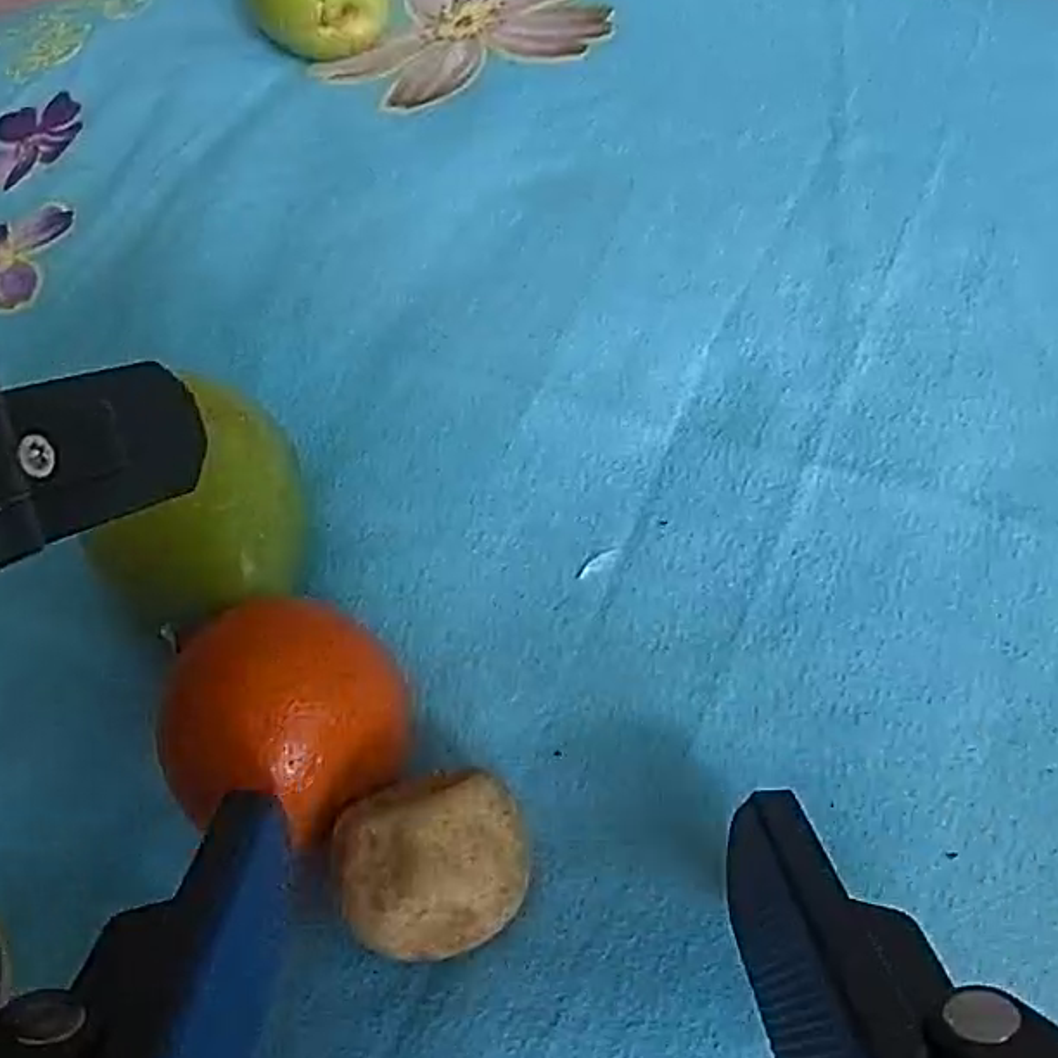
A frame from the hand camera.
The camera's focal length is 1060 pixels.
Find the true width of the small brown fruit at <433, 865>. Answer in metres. 0.024
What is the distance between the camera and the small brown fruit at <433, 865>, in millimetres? 121
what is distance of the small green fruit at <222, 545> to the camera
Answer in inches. 6.1
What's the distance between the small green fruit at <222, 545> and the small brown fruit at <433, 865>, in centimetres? 6.0
